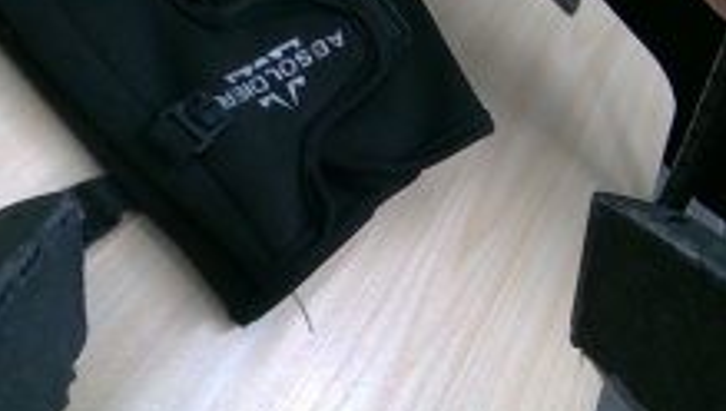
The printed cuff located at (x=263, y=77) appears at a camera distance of 19.1 centimeters.
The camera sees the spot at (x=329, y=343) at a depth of 18.8 centimeters.
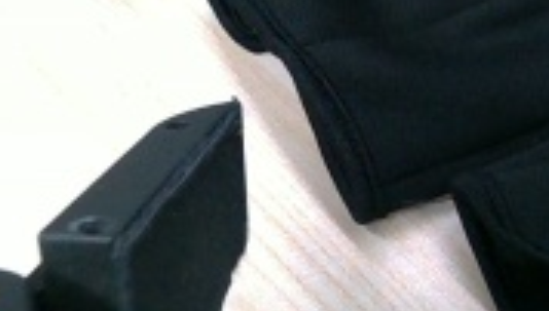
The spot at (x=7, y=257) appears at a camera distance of 15.4 centimeters.
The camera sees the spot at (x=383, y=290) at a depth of 13.4 centimeters.
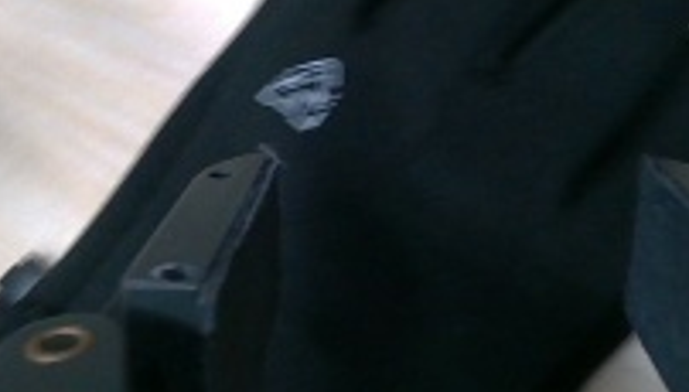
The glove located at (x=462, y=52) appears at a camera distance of 15.1 centimeters.
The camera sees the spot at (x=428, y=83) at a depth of 15.0 centimeters.
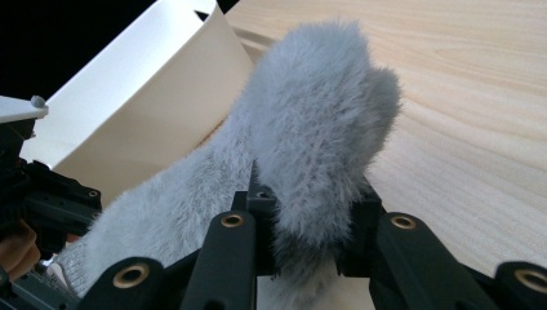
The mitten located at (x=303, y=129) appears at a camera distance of 7.8 centimeters.
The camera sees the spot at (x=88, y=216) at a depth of 19.0 centimeters.
